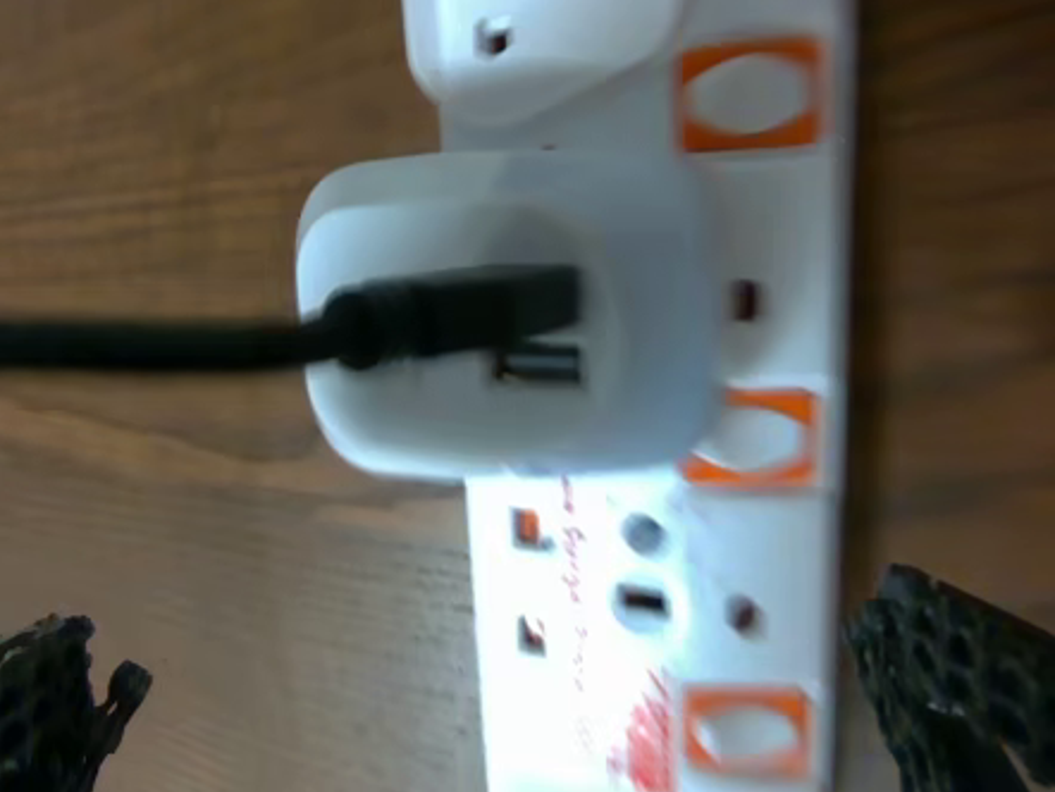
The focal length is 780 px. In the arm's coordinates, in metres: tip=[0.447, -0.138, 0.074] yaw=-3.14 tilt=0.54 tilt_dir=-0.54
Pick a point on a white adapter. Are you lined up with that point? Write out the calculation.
White adapter: at (457, 416)
Spot straight below the gripper: (579, 528)
Error right in the picture ≈ -0.009 m
Error up in the picture ≈ 0.026 m
Picture right, in the arm's axes = (cos(yaw), sin(yaw)) = (cos(-3.14), sin(-3.14)) = (-1.000, -0.002)
Picture up, in the arm's axes = (-sin(yaw), cos(yaw)) = (0.002, -1.000)
Move = error right × picture right + error up × picture up = -0.009 × (-1.000, -0.002) + 0.026 × (0.002, -1.000) = (0.009, -0.026) m
Target = tip + move = (0.447, -0.138) + (0.009, -0.026) = (0.456, -0.164) m
Distance to move = √(0.009² + (-0.026)²) = 0.028 m
Lined up (within 0.02 m)? 0.028 ≥ 0.02, so no
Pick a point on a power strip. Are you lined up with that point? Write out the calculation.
Power strip: at (662, 56)
Spot straight below the gripper: (579, 528)
Error right in the picture ≈ 0.012 m
Error up in the picture ≈ 0.079 m
Picture right, in the arm's axes = (cos(yaw), sin(yaw)) = (cos(-3.14), sin(-3.14)) = (-1.000, -0.002)
Picture up, in the arm's axes = (-sin(yaw), cos(yaw)) = (0.002, -1.000)
Move = error right × picture right + error up × picture up = 0.012 × (-1.000, -0.002) + 0.079 × (0.002, -1.000) = (-0.012, -0.079) m
Target = tip + move = (0.447, -0.138) + (-0.012, -0.079) = (0.435, -0.217) m
Distance to move = √((-0.012)² + (-0.079)²) = 0.080 m
Lined up (within 0.02 m)? 0.080 ≥ 0.02, so no
